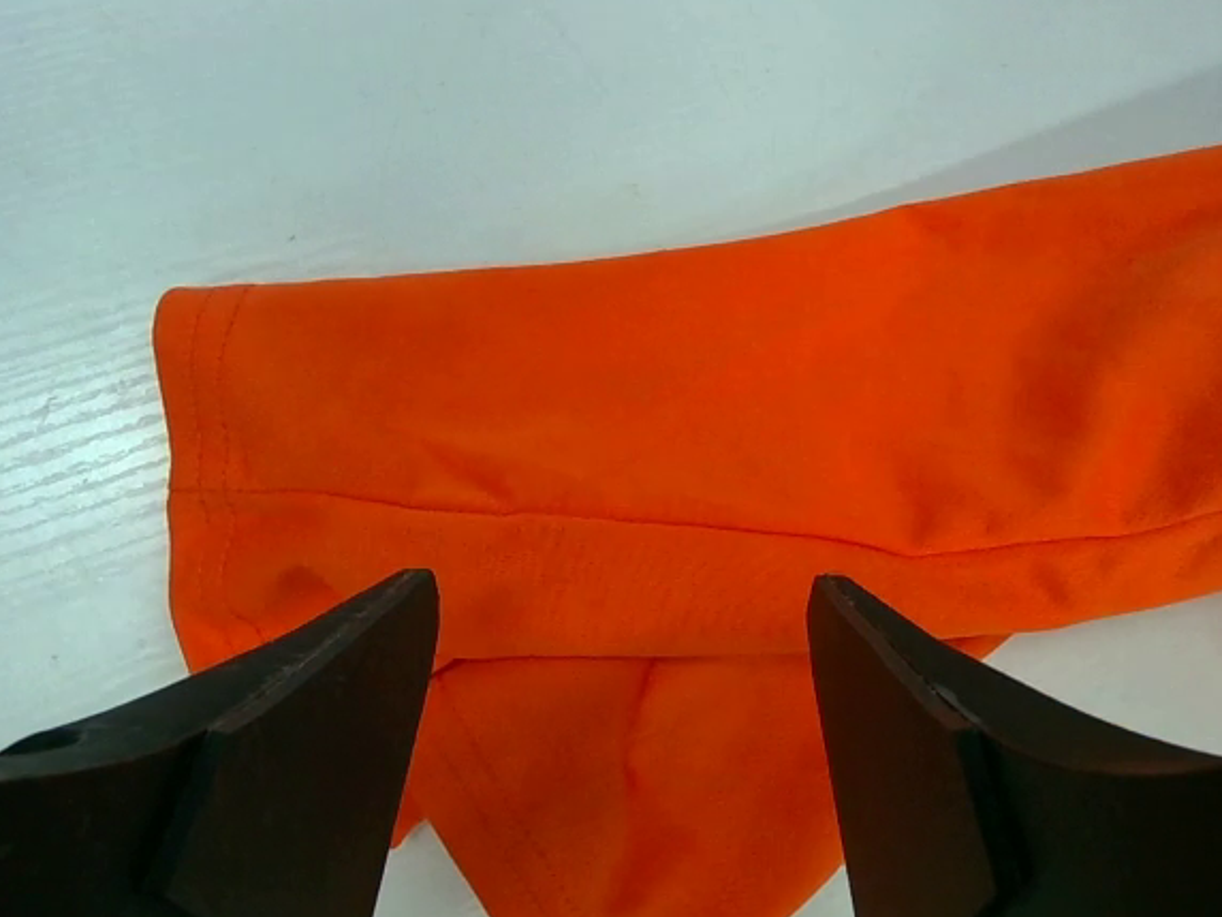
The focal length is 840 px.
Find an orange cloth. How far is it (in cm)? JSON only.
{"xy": [1030, 407], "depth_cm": 22.5}
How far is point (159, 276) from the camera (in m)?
0.205
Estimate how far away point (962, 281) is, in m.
0.233
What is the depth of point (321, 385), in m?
0.193
